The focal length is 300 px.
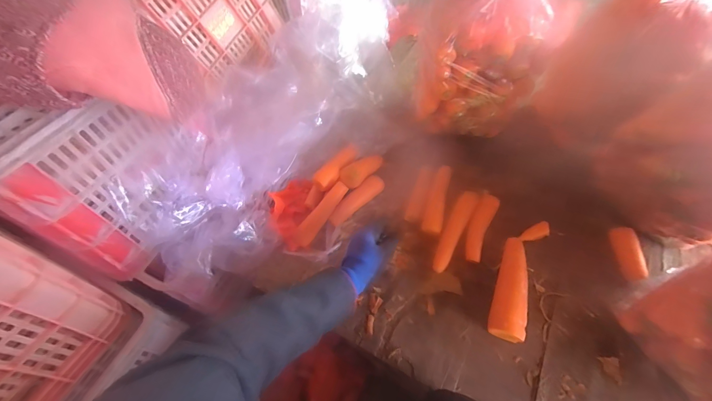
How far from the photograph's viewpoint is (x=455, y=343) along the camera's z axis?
0.529m

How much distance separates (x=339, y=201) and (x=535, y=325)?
0.435 meters

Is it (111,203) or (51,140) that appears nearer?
(51,140)

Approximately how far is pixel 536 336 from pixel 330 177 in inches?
19.31

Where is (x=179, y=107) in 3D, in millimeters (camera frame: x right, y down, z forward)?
(-300, -159, 520)

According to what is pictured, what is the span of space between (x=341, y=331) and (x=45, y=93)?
541 mm

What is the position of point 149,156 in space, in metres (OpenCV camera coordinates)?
(-0.367, -0.078, 0.540)

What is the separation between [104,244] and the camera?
51.6 cm

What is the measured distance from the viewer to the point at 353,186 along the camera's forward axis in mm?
675

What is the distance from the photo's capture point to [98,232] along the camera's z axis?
0.498 meters

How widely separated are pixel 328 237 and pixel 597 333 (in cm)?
51.7

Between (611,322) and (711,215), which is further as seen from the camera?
(611,322)

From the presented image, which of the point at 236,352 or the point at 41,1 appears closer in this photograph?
the point at 236,352

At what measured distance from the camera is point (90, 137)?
1.506ft

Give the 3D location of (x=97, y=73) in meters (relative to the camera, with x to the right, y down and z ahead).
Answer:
(-0.356, -0.175, 0.420)

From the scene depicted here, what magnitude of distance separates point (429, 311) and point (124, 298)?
0.554 metres

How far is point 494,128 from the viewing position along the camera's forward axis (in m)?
0.727

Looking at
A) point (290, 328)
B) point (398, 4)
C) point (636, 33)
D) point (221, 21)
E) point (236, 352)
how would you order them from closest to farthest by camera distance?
point (236, 352) → point (290, 328) → point (636, 33) → point (221, 21) → point (398, 4)

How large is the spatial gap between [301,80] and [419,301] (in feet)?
1.701

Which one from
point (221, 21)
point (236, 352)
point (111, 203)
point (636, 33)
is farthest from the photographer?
point (221, 21)

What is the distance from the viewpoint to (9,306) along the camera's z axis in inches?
15.01

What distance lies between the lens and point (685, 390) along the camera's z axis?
0.447 metres

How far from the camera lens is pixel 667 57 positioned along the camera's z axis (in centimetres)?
52.3
